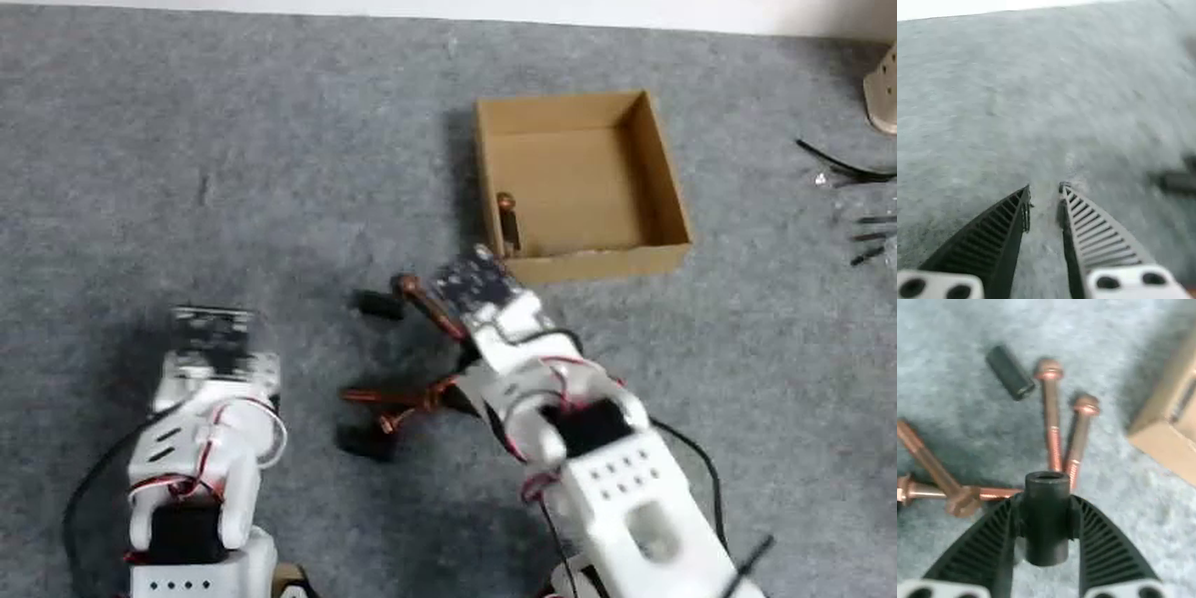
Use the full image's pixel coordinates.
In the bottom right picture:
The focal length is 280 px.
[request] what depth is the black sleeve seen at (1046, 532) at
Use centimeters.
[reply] 11.1 cm.
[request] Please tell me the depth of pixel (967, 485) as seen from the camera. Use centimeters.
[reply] 17.2 cm.
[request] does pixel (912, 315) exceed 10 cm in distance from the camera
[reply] Yes.
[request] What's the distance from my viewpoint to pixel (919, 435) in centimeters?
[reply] 17.5 cm.
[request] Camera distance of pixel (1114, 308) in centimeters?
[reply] 21.6 cm.
